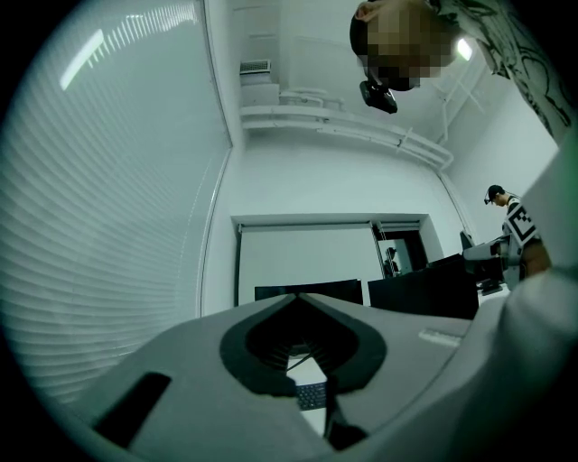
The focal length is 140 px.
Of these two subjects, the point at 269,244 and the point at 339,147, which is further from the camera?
the point at 339,147

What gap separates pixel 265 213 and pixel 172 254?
72.7 centimetres

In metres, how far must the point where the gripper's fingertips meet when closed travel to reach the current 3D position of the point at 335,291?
0.700

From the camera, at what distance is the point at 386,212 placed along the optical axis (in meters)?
1.162

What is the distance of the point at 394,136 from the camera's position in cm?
134.9

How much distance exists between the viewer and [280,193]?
3.865 ft

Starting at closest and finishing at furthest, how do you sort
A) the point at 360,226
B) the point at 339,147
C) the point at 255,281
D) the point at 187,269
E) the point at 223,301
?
1. the point at 187,269
2. the point at 223,301
3. the point at 255,281
4. the point at 360,226
5. the point at 339,147

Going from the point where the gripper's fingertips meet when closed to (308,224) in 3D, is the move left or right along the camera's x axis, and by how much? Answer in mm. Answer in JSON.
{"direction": "right", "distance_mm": 149}

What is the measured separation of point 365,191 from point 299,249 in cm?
88.4

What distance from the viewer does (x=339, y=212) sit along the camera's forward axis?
1125mm

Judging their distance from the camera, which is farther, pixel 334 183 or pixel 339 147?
pixel 339 147

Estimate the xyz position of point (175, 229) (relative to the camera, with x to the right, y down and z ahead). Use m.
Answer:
(-0.495, -0.002, 0.482)

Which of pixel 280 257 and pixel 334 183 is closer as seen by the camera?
pixel 280 257

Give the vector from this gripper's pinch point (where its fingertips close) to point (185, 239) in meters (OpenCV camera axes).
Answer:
(-0.505, -0.009, 0.439)

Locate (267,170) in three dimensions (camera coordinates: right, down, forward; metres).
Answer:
(-0.237, -0.598, 1.300)

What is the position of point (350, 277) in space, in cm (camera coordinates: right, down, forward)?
(50.0, 39.9, 105.8)

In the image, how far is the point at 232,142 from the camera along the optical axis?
3.317ft

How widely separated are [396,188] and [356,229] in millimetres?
772

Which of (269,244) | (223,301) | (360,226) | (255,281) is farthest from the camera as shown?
(360,226)

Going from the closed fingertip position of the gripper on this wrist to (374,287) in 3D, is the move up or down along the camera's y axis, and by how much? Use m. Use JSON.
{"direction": "down", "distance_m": 0.252}

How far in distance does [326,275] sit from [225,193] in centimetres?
102.3

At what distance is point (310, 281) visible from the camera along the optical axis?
40.58 inches

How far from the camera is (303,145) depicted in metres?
1.526

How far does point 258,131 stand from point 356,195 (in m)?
1.559

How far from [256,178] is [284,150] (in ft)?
1.815

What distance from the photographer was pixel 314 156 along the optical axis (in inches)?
56.55

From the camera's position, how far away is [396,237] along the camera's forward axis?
1.532 meters
